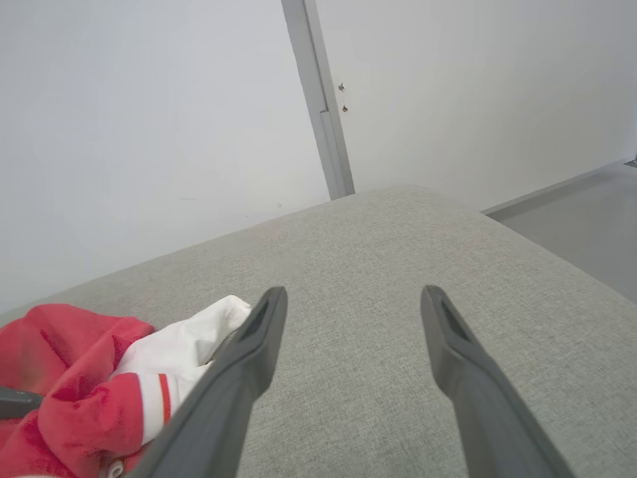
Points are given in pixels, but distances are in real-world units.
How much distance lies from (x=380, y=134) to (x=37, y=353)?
63.0 cm

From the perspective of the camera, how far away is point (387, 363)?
22.8 centimetres

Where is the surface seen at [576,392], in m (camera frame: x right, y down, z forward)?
(0.159, 0.095, 0.186)

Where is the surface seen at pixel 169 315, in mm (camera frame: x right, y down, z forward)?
(-140, 72, 319)

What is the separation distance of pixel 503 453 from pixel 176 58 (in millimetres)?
587

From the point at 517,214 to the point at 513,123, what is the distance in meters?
0.316

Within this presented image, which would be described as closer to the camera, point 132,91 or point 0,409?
point 0,409

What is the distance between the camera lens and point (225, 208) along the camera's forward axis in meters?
0.613

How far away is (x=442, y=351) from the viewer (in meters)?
0.078

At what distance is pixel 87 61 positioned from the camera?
1.521 ft

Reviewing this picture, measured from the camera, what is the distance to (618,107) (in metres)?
0.819

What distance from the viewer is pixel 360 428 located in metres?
0.200

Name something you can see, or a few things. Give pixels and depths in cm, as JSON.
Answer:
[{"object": "white wall", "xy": [121, 99], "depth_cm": 49.5}]

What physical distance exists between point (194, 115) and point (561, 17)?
80.5 cm

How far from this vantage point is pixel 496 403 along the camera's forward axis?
0.204ft

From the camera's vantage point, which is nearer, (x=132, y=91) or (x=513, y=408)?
(x=513, y=408)

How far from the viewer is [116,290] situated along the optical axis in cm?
38.9

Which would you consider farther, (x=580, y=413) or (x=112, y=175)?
(x=112, y=175)
